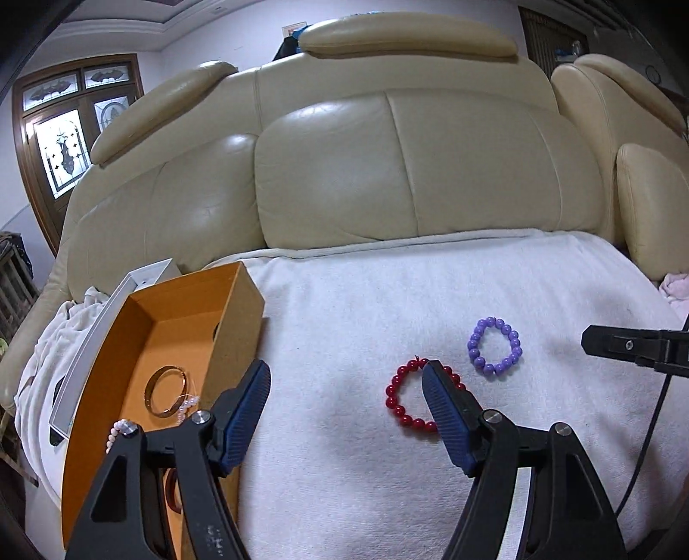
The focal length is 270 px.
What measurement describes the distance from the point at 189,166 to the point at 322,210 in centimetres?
31.2

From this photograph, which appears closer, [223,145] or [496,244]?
[496,244]

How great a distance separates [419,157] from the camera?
32.5 centimetres

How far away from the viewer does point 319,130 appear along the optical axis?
0.359 m

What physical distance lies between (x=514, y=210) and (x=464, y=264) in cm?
15.1

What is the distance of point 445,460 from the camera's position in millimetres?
143

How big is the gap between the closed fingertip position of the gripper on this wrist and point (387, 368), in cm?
9.0

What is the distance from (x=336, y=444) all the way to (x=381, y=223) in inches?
11.26

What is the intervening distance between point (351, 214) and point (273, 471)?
0.324 m

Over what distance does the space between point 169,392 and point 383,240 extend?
0.331m

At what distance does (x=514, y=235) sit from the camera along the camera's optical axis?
1.092 feet

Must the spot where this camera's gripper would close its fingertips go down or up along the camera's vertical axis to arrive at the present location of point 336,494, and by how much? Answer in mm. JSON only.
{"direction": "down", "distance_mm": 98}

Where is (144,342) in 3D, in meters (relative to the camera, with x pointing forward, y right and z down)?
(0.283, -0.275, 0.064)

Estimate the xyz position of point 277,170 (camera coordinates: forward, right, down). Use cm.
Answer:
(38.9, -11.0, -20.5)

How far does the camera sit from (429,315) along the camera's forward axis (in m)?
0.246

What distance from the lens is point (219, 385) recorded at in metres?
0.172

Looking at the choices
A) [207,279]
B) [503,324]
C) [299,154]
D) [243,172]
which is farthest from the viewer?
[243,172]

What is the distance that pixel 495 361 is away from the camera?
7.52 inches

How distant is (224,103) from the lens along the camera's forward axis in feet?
1.423

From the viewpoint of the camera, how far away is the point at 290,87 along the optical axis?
0.418 meters

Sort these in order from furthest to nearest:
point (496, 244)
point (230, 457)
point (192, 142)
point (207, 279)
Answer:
point (192, 142), point (496, 244), point (207, 279), point (230, 457)

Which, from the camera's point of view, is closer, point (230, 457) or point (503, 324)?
point (230, 457)

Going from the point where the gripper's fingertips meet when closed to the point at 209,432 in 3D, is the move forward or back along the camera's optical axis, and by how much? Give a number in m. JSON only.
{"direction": "back", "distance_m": 0.062}

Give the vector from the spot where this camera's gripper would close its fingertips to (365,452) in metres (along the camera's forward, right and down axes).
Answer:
(0.029, 0.015, 0.073)

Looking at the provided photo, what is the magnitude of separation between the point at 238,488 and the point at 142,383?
0.185 meters

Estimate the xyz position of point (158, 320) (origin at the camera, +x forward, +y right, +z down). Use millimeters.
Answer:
(305, -262, 34)
